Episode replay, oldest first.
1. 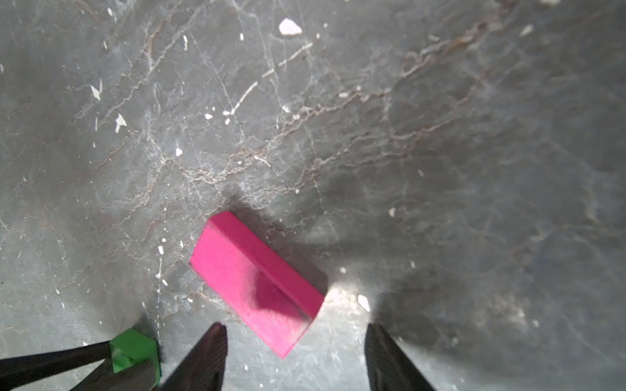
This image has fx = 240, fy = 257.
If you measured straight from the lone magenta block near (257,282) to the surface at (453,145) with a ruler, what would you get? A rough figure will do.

9 cm

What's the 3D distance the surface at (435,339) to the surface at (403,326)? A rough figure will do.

1 cm

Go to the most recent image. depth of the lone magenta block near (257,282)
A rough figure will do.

10 cm

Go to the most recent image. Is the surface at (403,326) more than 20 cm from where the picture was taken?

nope

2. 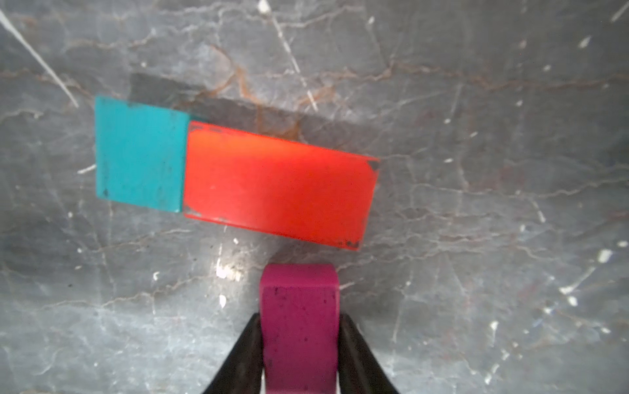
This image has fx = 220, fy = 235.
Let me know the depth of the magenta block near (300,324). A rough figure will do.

8 cm

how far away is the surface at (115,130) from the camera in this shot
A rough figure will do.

7 cm

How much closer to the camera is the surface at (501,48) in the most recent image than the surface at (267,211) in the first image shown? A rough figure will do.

4 cm

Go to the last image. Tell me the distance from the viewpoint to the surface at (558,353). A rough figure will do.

10 cm

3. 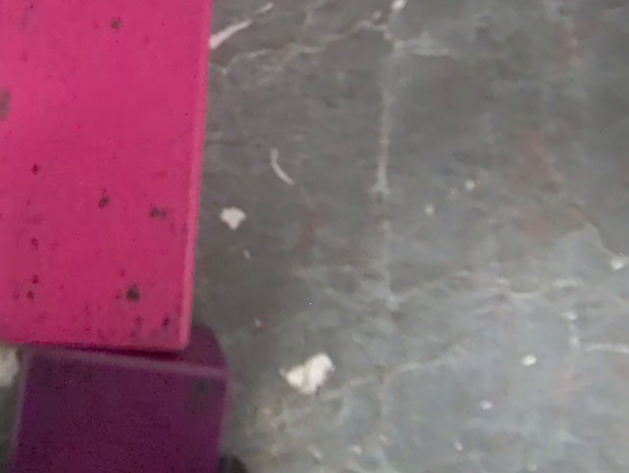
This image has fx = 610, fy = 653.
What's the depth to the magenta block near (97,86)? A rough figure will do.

7 cm

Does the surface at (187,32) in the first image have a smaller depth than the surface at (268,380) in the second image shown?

nope

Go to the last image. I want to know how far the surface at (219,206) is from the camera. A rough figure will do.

9 cm

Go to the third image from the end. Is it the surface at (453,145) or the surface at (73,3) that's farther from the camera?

the surface at (73,3)

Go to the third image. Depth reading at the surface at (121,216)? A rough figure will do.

8 cm

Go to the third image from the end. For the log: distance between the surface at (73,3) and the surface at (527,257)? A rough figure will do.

24 cm

